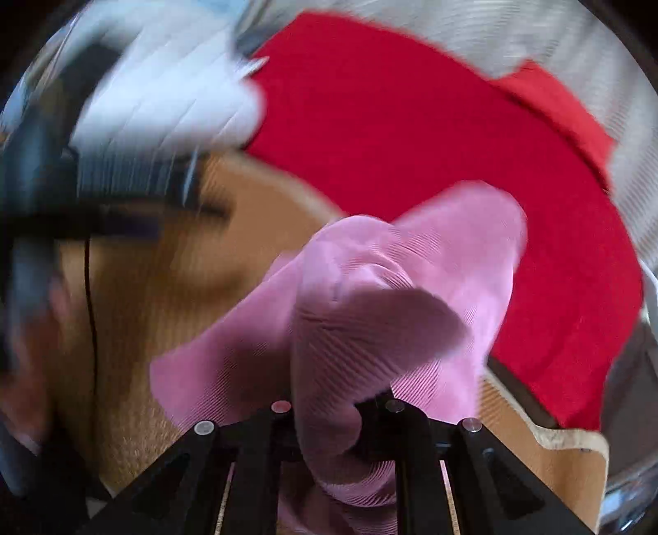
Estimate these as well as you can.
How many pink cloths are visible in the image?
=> One pink cloth.
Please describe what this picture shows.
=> A black gripper grasps a ribbed pink cloth above a tan woven surface, with a large red fabric item, a white quilted item and another dark mechanical device nearby.
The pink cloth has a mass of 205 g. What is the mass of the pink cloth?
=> The mass of the pink cloth is 205 g.
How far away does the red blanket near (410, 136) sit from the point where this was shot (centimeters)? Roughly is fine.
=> The red blanket near (410, 136) sits about 42 centimetres away.
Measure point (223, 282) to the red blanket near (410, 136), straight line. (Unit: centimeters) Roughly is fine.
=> Straight line: 43 centimetres.
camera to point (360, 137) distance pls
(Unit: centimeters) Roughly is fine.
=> Roughly 45 centimetres from the viewpoint.
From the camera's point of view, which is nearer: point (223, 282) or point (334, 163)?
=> Point (223, 282) is closer.
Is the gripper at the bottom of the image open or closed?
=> The gripper is closed on the fabric between its jaws.
